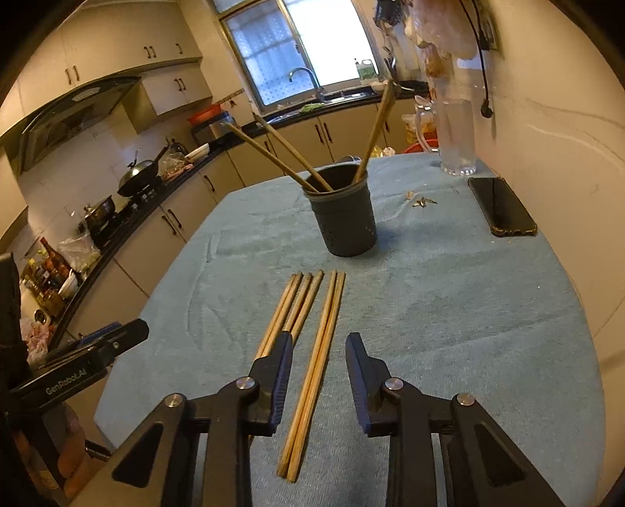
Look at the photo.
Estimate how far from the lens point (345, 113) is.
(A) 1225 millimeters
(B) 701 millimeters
(A)
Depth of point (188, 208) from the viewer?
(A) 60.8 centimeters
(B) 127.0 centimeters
(B)
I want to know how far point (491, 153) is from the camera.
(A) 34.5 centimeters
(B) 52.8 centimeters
(B)
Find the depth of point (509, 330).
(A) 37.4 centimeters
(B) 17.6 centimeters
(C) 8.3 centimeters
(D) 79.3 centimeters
(B)
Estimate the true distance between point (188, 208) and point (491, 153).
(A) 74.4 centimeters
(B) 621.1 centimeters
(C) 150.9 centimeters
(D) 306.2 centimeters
(C)
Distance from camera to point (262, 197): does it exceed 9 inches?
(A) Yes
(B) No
(A)
